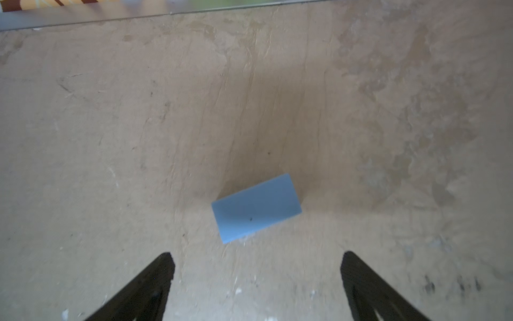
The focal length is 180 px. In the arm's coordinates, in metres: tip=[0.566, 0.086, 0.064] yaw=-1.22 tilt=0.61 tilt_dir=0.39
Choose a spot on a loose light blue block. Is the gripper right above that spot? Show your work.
Loose light blue block: at (256, 208)
Spot straight below the gripper: (257, 238)
Gap right in the picture ~ 0.000 m
Gap up in the picture ~ 0.023 m
Picture right, in the arm's axes = (cos(yaw), sin(yaw)) = (cos(-1.22), sin(-1.22)) = (0.344, -0.939)
Picture up, in the arm's axes = (-sin(yaw), cos(yaw)) = (0.939, 0.344)
Move = gap right * picture right + gap up * picture up = 0.000 * (0.344, -0.939) + 0.023 * (0.939, 0.344) = (0.022, 0.008) m
Target = tip + move = (0.566, 0.086) + (0.022, 0.008) = (0.588, 0.094) m
Length of the move = sqrt(0.022**2 + 0.008**2) = 0.023 m
Lined up (within 0.02 m)? 0.023 >= 0.02, so no
